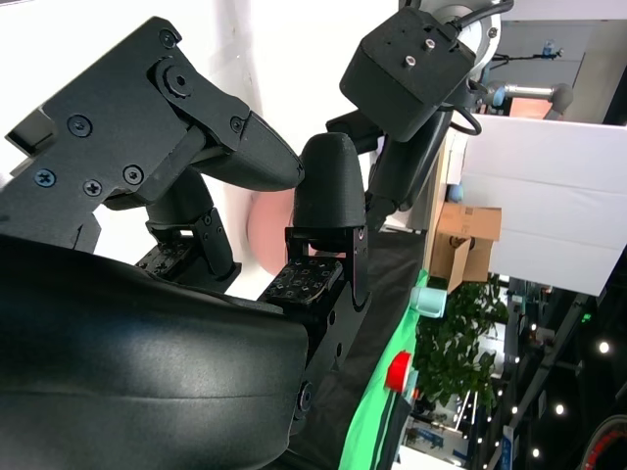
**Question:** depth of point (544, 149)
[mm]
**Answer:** 1749 mm

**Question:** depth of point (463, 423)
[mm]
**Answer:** 4984 mm

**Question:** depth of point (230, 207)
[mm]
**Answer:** 374 mm

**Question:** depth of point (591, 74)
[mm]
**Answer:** 3327 mm

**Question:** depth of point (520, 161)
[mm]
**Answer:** 1806 mm

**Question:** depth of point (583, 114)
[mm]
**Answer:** 3531 mm

